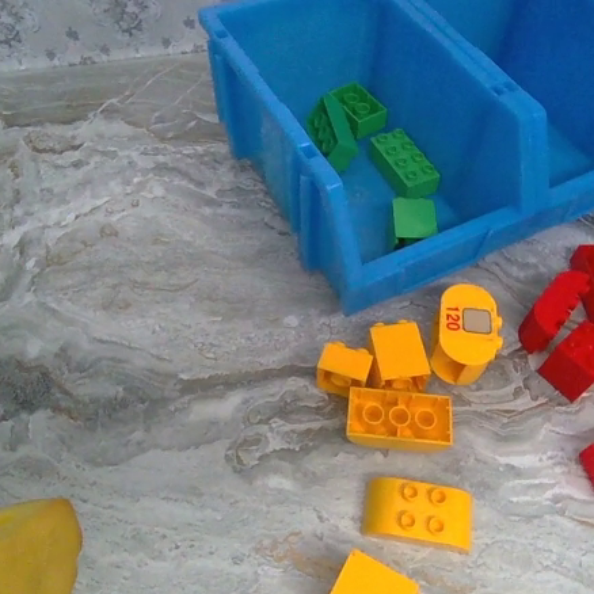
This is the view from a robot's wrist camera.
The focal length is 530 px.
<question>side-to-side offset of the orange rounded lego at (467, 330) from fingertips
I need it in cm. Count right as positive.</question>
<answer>8.3</answer>
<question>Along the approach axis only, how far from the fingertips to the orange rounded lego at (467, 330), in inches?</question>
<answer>9.7</answer>
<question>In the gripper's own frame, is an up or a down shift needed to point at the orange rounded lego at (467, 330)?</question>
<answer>down</answer>
